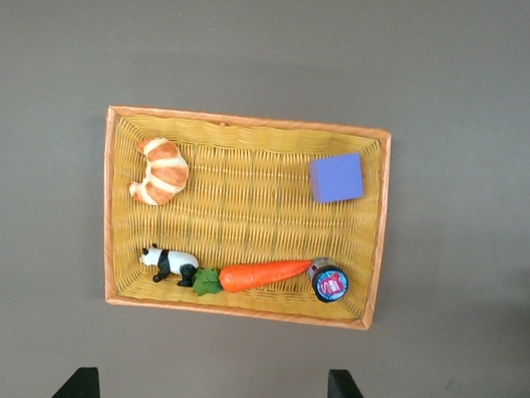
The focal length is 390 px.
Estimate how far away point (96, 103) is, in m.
0.60
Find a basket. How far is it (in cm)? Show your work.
Pixel: (245, 208)
Opposite edges: (105, 205), (384, 229)
Size in pixels = sqrt((384 - 105)^2 + (229 - 205)^2) = 280 px
True size ≈ 39.9 cm
Depth = focal length * true size / size in pixels = 390 * 39.9 / 280 = 55.6 cm
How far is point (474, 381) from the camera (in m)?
0.64
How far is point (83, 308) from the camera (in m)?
0.64
